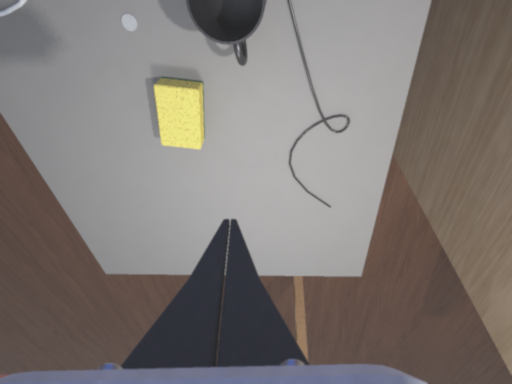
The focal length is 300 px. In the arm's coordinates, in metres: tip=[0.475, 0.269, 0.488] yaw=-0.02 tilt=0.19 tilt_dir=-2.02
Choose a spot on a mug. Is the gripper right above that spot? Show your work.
Mug: at (228, 22)
Spot straight below the gripper: (264, 30)
Offset right in the image ≈ -0.052 m
Offset up in the image ≈ 0.010 m
Image right, in the arm's axes = (cos(yaw), sin(yaw)) = (cos(-0.02), sin(-0.02)) = (1.000, -0.020)
Image up, in the arm's axes = (-sin(yaw), cos(yaw)) = (0.020, 1.000)
Move = offset right * image right + offset up * image up = -0.052 * (1.000, -0.020) + 0.010 * (0.020, 1.000) = (-0.052, 0.011) m
Goal = tip + move = (0.475, 0.269) + (-0.052, 0.011) = (0.423, 0.280) m
Distance to move = sqrt((-0.052)^2 + 0.011^2) = 0.053 m
Lined up (within 0.02 m)? 0.053 >= 0.02, so no
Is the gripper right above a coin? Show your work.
Coin: at (129, 22)
Spot straight below the gripper: (264, 30)
Offset right in the image ≈ -0.197 m
Offset up in the image ≈ 0.009 m
Image right, in the arm's axes = (cos(yaw), sin(yaw)) = (cos(-0.02), sin(-0.02)) = (1.000, -0.020)
Image up, in the arm's axes = (-sin(yaw), cos(yaw)) = (0.020, 1.000)
Move = offset right * image right + offset up * image up = -0.197 * (1.000, -0.020) + 0.009 * (0.020, 1.000) = (-0.197, 0.013) m
Goal = tip + move = (0.475, 0.269) + (-0.197, 0.013) = (0.278, 0.282) m
Distance to move = sqrt((-0.197)^2 + 0.013^2) = 0.197 m
Lined up (within 0.02 m)? 0.197 >= 0.02, so no
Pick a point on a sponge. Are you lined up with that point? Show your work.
Sponge: at (180, 112)
Spot straight below the gripper: (264, 30)
Offset right in the image ≈ -0.133 m
Offset up in the image ≈ -0.112 m
Image right, in the arm's axes = (cos(yaw), sin(yaw)) = (cos(-0.02), sin(-0.02)) = (1.000, -0.020)
Image up, in the arm's axes = (-sin(yaw), cos(yaw)) = (0.020, 1.000)
Move = offset right * image right + offset up * image up = -0.133 * (1.000, -0.020) + (-0.112) * (0.020, 1.000) = (-0.135, -0.109) m
Goal = tip + move = (0.475, 0.269) + (-0.135, -0.109) = (0.340, 0.160) m
Distance to move = sqrt((-0.135)^2 + (-0.109)^2) = 0.174 m
Lined up (within 0.02 m)? 0.174 >= 0.02, so no
